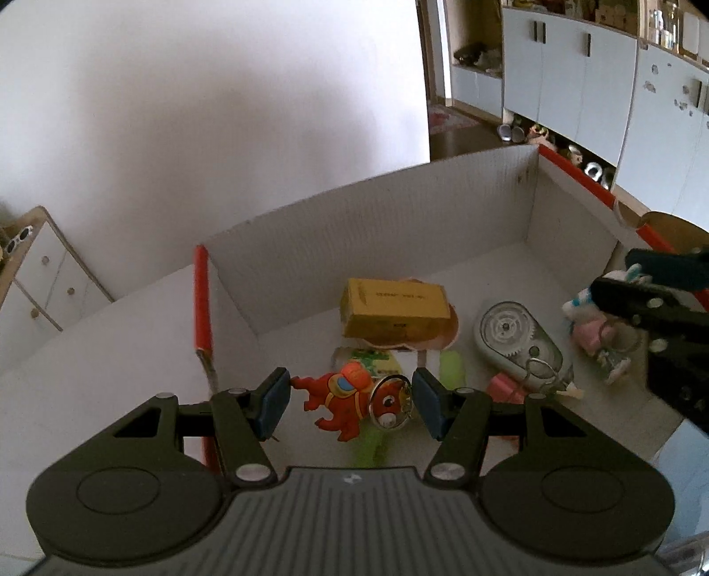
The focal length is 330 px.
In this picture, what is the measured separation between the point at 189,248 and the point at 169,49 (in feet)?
2.089

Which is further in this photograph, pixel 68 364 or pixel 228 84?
pixel 228 84

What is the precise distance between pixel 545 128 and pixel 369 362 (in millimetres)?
2245

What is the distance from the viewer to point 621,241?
16.7 centimetres

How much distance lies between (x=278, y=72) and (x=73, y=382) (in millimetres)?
857

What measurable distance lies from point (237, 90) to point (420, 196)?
78.2 cm

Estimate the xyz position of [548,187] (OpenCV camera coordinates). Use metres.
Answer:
(0.163, -0.088, 0.225)

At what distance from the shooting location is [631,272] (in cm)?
11.9

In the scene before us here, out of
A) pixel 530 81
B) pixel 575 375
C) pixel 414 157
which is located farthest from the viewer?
pixel 530 81

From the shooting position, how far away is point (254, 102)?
0.779 meters

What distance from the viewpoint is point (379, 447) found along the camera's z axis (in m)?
0.189

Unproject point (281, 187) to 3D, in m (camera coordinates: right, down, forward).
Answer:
(-0.210, -0.342, 0.998)

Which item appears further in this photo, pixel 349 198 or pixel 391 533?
pixel 349 198

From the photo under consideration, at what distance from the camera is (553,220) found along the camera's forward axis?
23.6 centimetres

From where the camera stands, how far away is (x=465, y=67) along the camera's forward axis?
1.963 meters

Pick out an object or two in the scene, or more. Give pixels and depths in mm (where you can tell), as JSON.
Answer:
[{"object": "pink dish", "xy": [439, 341]}, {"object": "grey tape dispenser", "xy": [516, 341], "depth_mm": 196}, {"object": "yellow carton", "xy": [392, 310], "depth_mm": 210}, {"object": "white cardboard box", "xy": [355, 195], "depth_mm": 211}, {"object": "orange animal keychain toy", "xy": [341, 395], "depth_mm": 145}]

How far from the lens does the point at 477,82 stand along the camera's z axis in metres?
1.941

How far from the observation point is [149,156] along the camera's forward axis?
0.748m
